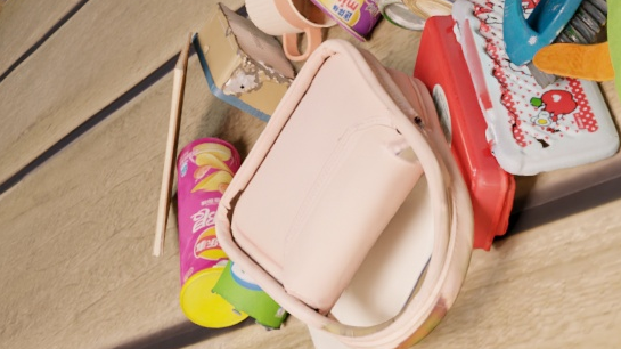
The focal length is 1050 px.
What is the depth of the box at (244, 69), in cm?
116.2
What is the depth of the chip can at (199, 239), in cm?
103.5
